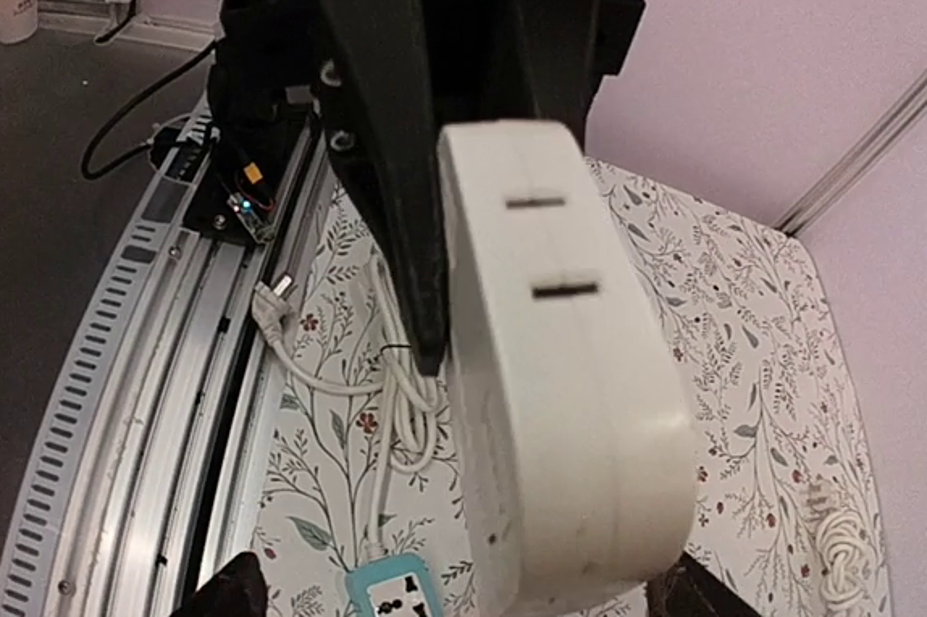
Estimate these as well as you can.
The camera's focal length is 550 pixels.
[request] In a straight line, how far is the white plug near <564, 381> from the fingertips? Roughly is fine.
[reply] I'd put it at 7 centimeters.
